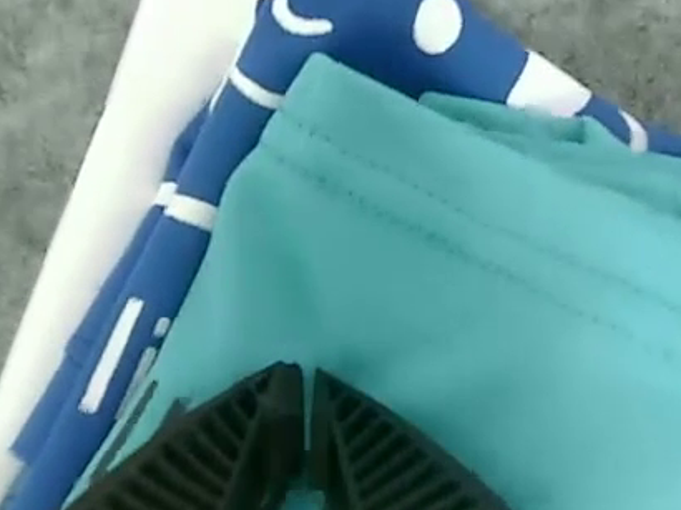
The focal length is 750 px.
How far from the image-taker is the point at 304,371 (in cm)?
12.2

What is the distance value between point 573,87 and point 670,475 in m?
0.074

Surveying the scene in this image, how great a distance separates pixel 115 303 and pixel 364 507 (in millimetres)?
58

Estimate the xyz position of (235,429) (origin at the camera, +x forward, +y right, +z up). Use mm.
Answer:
(111, -16, -26)

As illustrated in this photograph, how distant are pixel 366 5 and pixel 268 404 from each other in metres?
0.071

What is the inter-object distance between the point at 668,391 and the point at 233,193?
7.6 cm

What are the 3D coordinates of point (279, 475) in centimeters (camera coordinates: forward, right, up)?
(11.5, -0.9, -3.4)

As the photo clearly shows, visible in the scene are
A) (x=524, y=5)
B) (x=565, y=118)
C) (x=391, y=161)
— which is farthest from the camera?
(x=524, y=5)

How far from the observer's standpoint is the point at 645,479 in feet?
0.384

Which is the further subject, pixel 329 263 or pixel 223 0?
pixel 223 0

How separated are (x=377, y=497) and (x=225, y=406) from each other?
1.11 inches

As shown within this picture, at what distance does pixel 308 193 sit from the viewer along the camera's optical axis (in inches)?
4.74

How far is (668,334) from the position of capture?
0.117 m

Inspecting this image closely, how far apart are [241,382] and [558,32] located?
114mm

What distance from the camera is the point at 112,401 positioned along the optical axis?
12.3 cm

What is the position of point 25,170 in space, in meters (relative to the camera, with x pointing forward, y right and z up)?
(0.152, -0.063, 0.017)

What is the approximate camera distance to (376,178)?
118mm

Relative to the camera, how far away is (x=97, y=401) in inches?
4.81

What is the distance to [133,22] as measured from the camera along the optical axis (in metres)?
0.157

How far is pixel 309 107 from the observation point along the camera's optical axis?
0.120 m

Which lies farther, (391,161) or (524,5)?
(524,5)

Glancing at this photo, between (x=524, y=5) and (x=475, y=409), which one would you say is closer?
(x=475, y=409)

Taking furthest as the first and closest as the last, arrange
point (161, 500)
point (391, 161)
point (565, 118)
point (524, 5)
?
point (524, 5) > point (565, 118) > point (391, 161) > point (161, 500)
